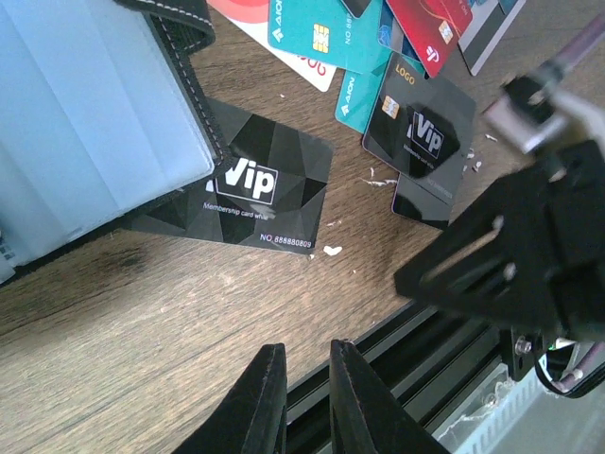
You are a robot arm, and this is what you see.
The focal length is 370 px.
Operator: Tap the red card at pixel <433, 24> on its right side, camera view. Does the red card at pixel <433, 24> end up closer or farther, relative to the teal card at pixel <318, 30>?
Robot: closer
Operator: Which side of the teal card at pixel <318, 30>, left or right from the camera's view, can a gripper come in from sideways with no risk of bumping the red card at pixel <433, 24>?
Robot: left
